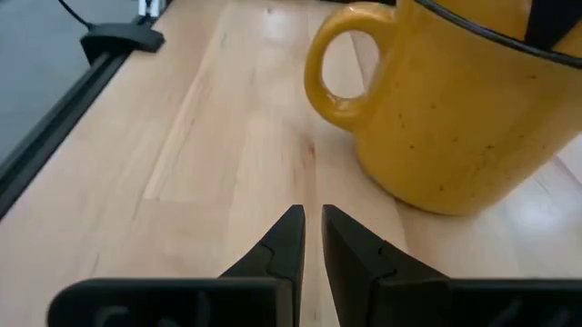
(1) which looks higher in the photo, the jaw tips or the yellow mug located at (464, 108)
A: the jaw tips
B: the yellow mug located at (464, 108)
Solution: B
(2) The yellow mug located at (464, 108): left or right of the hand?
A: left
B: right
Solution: B
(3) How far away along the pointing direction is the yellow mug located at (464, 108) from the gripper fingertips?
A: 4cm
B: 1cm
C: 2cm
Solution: C
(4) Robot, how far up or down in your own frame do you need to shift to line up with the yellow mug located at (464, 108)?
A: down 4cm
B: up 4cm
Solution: B
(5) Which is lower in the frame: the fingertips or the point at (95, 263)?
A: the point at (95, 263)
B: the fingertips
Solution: A
